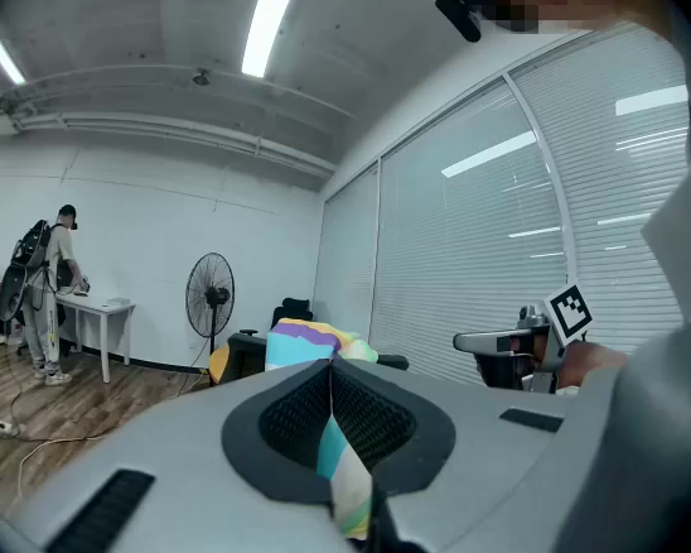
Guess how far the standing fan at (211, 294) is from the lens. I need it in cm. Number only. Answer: 147
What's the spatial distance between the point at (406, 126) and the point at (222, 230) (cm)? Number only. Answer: 216
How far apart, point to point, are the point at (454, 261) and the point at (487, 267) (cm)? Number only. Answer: 17
